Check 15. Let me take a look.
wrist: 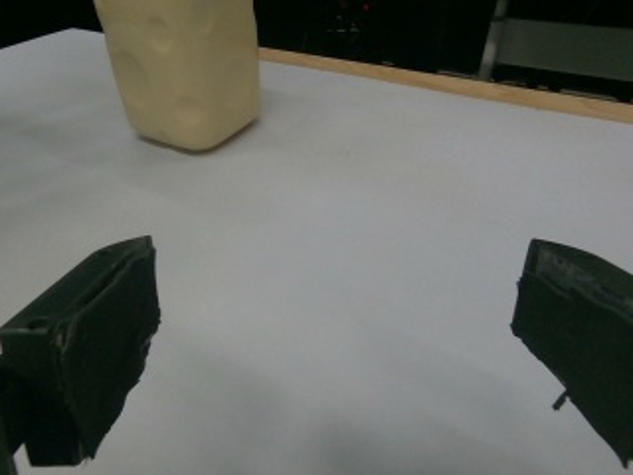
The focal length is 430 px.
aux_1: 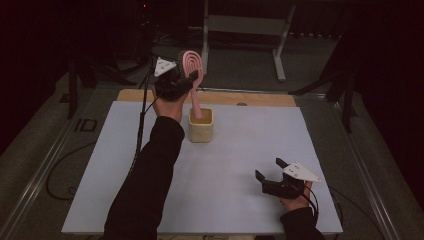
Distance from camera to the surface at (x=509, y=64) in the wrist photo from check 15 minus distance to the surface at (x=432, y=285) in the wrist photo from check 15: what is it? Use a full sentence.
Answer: Behind the surface at (x=432, y=285) in the wrist photo from check 15, at a greater camera distance, sits the surface at (x=509, y=64) in the wrist photo from check 15, by 134.0 centimetres.
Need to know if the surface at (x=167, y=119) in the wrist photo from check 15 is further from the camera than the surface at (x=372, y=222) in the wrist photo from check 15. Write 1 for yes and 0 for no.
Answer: 1
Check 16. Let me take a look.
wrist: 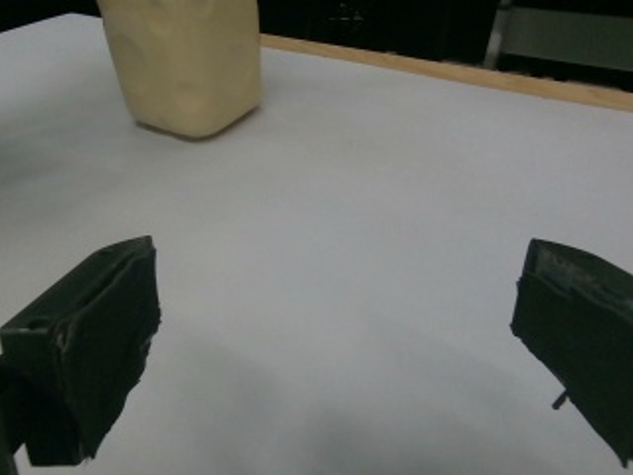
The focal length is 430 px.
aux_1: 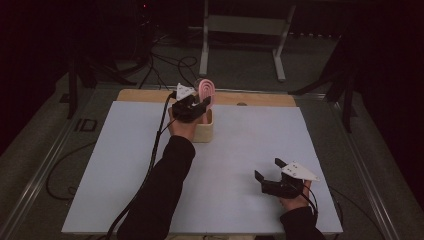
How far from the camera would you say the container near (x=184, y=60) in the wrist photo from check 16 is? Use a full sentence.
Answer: The depth of the container near (x=184, y=60) in the wrist photo from check 16 is 25.4 centimetres.
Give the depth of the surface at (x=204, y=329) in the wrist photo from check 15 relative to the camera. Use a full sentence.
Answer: The range from the camera to the surface at (x=204, y=329) in the wrist photo from check 15 is 18.6 centimetres.
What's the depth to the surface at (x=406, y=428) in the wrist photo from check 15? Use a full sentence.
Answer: The surface at (x=406, y=428) in the wrist photo from check 15 lies at roughly 15.4 centimetres from the camera.
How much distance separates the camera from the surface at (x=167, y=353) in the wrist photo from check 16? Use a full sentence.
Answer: The depth of the surface at (x=167, y=353) in the wrist photo from check 16 is 16.9 centimetres.
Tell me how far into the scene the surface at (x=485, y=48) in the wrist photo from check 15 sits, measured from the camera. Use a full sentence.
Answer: The surface at (x=485, y=48) in the wrist photo from check 15 sits 152.8 centimetres from the camera.
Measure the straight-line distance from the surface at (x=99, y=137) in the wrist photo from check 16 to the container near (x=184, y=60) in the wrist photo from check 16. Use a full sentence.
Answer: The container near (x=184, y=60) in the wrist photo from check 16 lies at a distance from the surface at (x=99, y=137) in the wrist photo from check 16 of about 9.8 centimetres.
